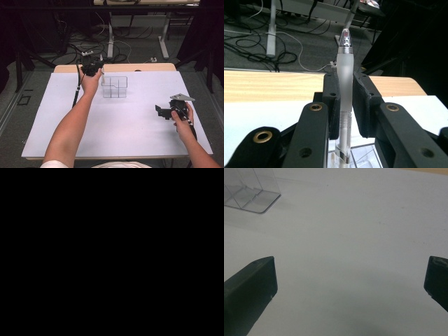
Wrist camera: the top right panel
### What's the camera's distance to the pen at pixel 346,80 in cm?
Around 9.7 centimetres

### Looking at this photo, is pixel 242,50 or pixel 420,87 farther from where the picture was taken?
Pixel 242,50

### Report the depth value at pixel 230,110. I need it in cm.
Around 24.9 centimetres

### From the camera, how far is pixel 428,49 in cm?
Around 102.4 centimetres

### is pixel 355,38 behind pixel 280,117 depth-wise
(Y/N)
Y

